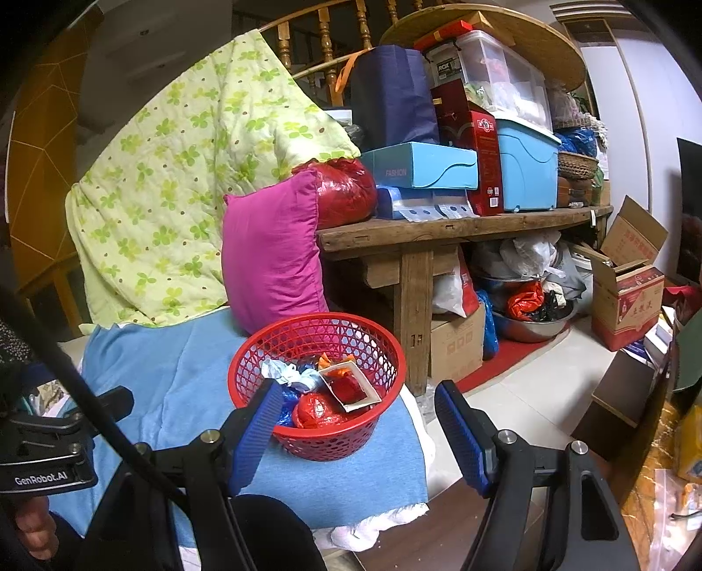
Query: Is it the case that the spot at <161, 359> lies farther from the camera than the spot at <186, 423>? Yes or no?
Result: Yes.
Query: How far is the spot at <542, 219> from where the picture was taken?
Result: Maybe 76.1 centimeters.
Query: How much extra distance from the camera does the spot at <445, 227> have compared with the spot at <391, 496>?
Result: Around 26.4 centimeters deeper.
